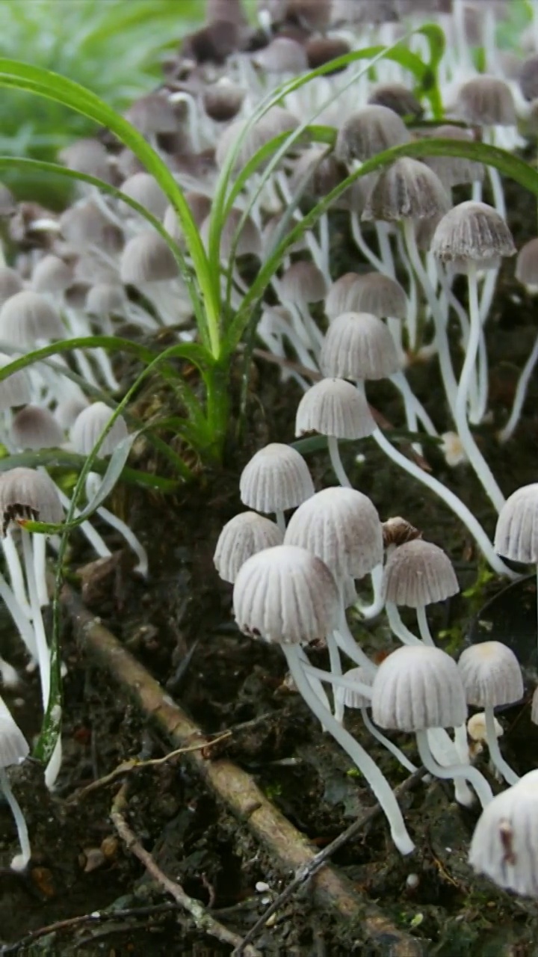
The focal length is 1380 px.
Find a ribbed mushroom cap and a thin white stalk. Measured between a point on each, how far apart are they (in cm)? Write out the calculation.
Ribbed mushroom cap: at (285, 597), depth ≈ 13.2 cm
Thin white stalk: at (353, 754), depth ≈ 14.7 cm
Offset in the image plane ≈ 2.0 cm
Depth offset = 14.7 − 13.2 = 1.5 cm
Straight-line distance = √(offset in the image plane² + depth offset²) = √(2.0² + 1.5²) = 2.5 cm
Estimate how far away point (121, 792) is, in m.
0.167
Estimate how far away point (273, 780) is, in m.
0.168
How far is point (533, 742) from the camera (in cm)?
16.2
